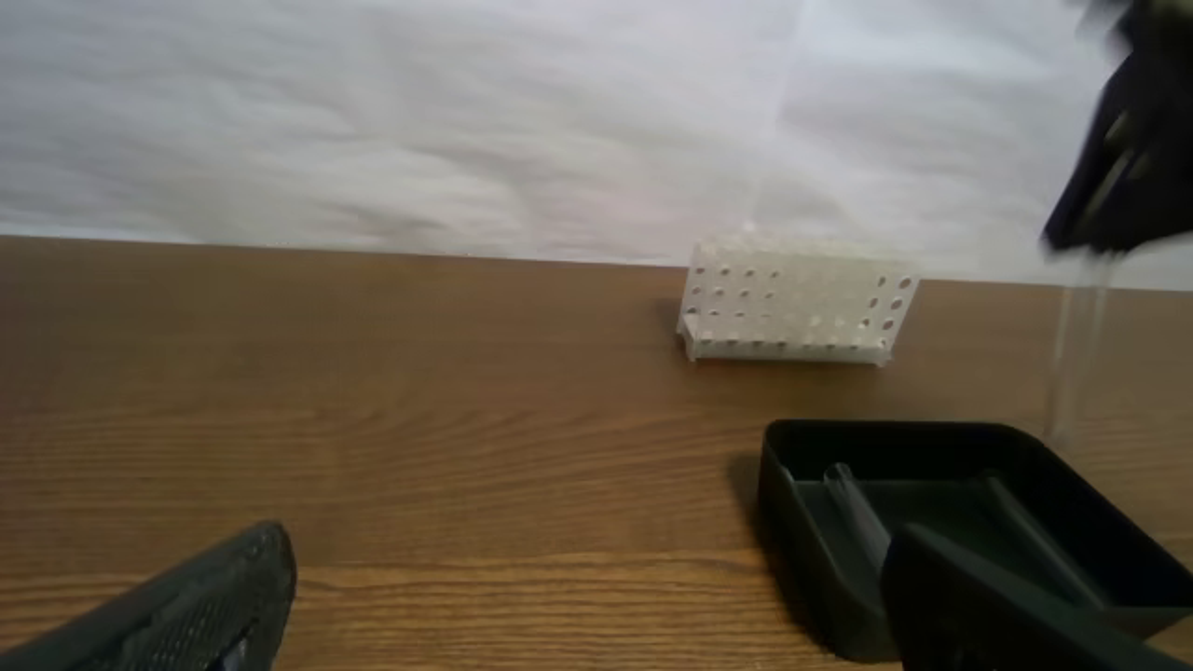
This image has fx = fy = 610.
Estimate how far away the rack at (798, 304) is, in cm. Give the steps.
Real span ≈ 18.9 cm
Opposite edges: (683, 295), (911, 302)
Span in the image = √((911 - 683)² + (302 - 295)²) = 228 px
Depth = focal length · real span / span in the image = 610 · 18.9 / 228 = 50.6 cm
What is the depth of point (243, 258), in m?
0.571
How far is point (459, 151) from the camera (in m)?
0.578
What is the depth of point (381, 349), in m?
0.464
